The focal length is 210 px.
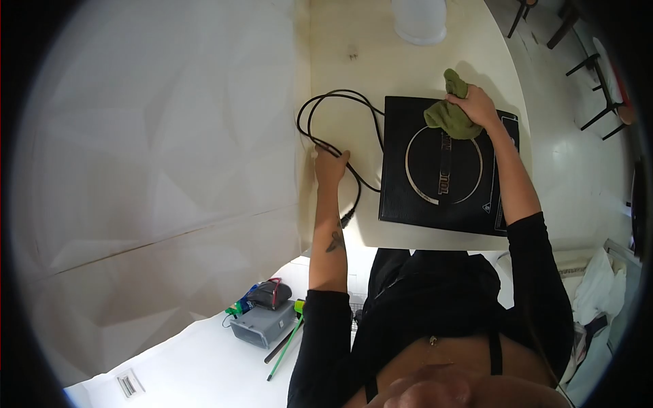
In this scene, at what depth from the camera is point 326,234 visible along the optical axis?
0.400 metres

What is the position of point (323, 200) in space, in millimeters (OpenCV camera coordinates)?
(-9, -17, 433)

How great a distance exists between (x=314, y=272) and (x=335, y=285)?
0.046 metres

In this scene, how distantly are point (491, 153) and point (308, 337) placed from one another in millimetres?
488

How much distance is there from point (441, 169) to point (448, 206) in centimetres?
7.7

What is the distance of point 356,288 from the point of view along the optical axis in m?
1.513

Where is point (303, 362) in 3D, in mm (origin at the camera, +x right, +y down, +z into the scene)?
(-38, 239, 262)

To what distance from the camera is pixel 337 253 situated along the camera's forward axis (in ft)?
1.304

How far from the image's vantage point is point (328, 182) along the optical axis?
17.35 inches

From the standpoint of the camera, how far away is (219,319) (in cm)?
153.7

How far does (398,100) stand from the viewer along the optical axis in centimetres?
38.7

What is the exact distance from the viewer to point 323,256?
386 mm

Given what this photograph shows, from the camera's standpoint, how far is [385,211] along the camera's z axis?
0.438 m

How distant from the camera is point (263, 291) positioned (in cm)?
169.1

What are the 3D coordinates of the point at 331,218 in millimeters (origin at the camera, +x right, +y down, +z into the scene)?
(5, 19, 417)

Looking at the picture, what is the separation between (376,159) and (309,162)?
16.9 centimetres
